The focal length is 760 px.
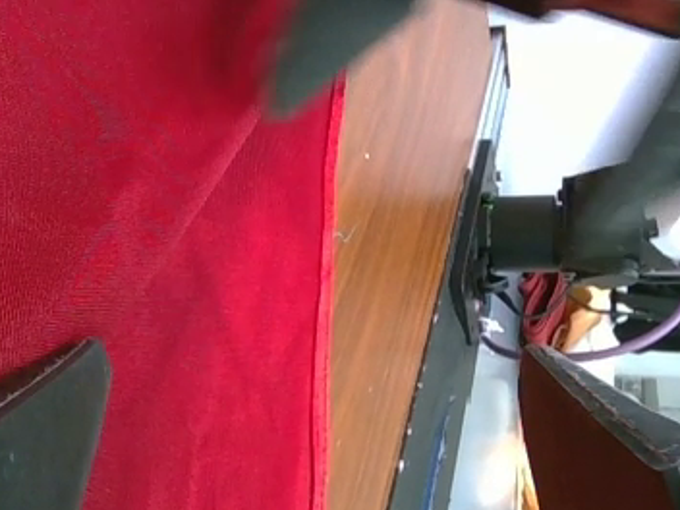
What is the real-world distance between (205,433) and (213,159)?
0.077 metres

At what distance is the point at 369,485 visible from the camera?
1.197 feet

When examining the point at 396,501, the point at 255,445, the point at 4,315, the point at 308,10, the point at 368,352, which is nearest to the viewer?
the point at 4,315

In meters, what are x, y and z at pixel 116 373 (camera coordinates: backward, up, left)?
(-0.173, -0.027, 0.051)

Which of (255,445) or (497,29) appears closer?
(255,445)

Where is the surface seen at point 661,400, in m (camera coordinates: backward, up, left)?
(-3.100, -0.603, -1.332)

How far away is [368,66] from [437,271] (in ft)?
0.628

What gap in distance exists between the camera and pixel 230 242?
22.5cm

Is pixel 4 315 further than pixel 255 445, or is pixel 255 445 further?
pixel 255 445

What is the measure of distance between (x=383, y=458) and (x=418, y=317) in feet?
0.323

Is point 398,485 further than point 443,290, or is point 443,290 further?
point 443,290

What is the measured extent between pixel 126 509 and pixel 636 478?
12.8 cm

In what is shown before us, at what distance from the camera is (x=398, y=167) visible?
413mm

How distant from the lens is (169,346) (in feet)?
0.637

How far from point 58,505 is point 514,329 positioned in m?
0.726

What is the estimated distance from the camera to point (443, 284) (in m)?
0.514

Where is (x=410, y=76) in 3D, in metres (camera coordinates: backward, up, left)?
(-0.437, 0.104, -0.041)

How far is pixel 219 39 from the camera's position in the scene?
0.213 m

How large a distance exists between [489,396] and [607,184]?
574 millimetres

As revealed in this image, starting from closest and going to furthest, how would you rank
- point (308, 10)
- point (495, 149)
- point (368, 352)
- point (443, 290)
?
point (308, 10) → point (368, 352) → point (443, 290) → point (495, 149)

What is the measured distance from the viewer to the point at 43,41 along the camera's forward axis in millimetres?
149

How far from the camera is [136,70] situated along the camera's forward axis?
177 mm

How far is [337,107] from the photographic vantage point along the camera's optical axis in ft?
0.997
